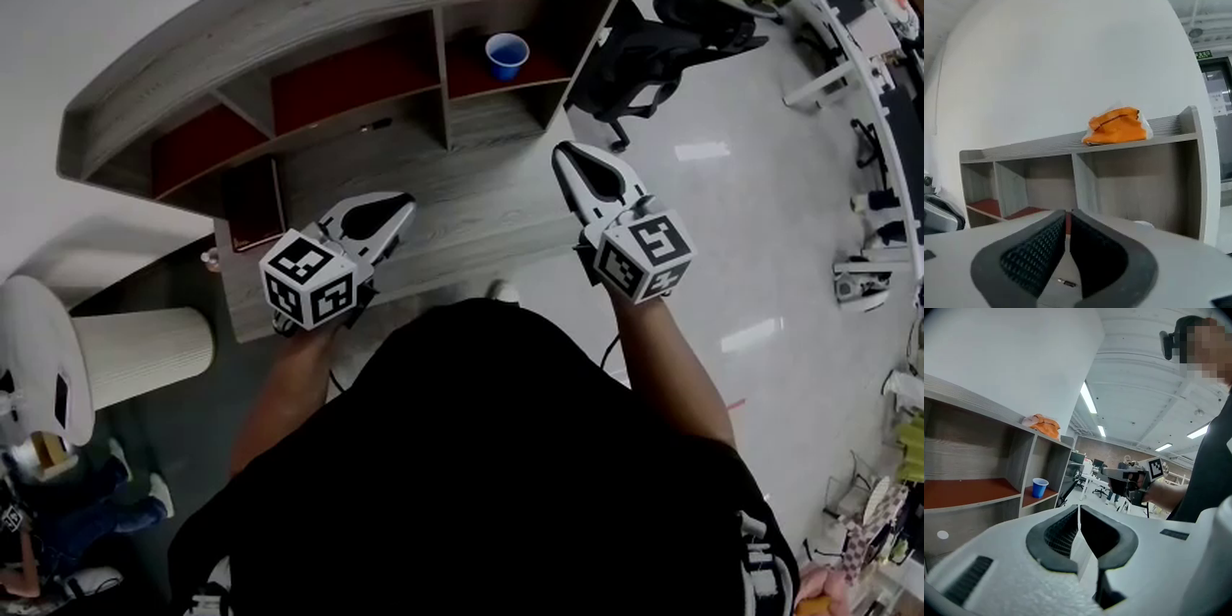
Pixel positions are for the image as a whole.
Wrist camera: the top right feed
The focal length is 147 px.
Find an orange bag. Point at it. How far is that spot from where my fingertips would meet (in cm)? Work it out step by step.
Where the fingertips would meet: at (1062, 211), depth ~ 10.7 cm
Orange bag: at (1119, 127), depth ~ 33.7 cm
Ahead = object depth - fingertip depth = 33.7 - 10.7 = 23.0 cm
Right of the fingertips ~ 11.8 cm
Down from the fingertips ~ -8.8 cm
Distance = sqrt(ahead**2 + right**2 + down**2) = sqrt(23.0**2 + 11.8**2 + (-8.8)**2) = 27.3 cm
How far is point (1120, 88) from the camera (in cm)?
40.9
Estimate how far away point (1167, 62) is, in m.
0.345
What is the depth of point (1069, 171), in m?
0.487
